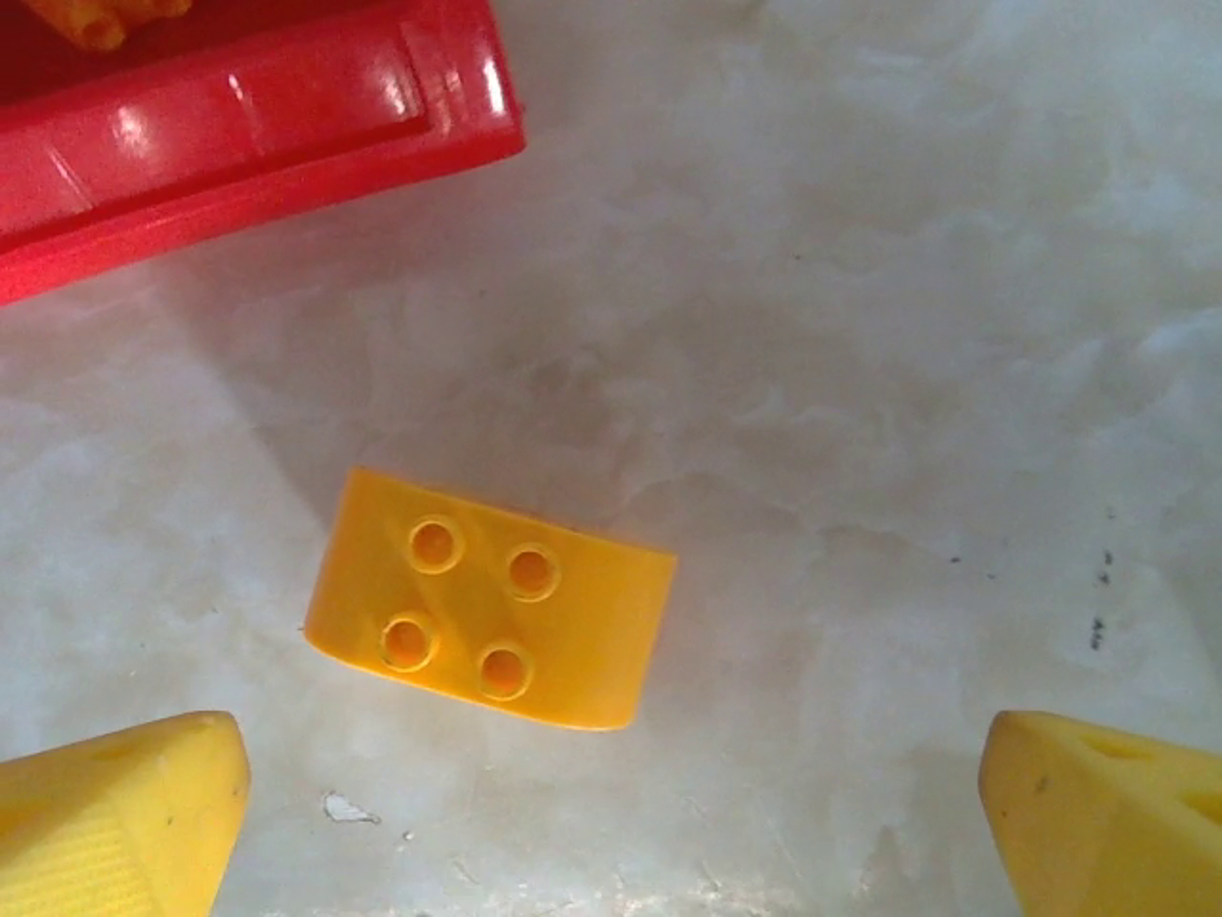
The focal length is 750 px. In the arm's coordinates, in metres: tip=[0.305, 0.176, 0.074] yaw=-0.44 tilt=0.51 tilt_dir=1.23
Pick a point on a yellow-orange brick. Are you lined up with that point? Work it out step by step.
Yellow-orange brick: pixel (489, 595)
Where the gripper would land: (625, 688)
Offset right in the picture ≈ -0.022 m
Offset up in the picture ≈ 0.016 m
Picture right, in the arm's axes = (cos(yaw), sin(yaw)) = (cos(-0.44), sin(-0.44)) = (0.905, -0.426)
Picture up, in the arm's axes = (-sin(yaw), cos(yaw)) = (0.426, 0.905)
Move = offset right × picture right + offset up × picture up = -0.022 × (0.905, -0.426) + 0.016 × (0.426, 0.905) = (-0.013, 0.024) m
Target = tip + move = (0.305, 0.176) + (-0.013, 0.024) = (0.292, 0.200) m
Distance to move = √((-0.013)² + 0.024²) = 0.027 m
Lined up (within 0.02 m)? 0.027 ≥ 0.02, so no
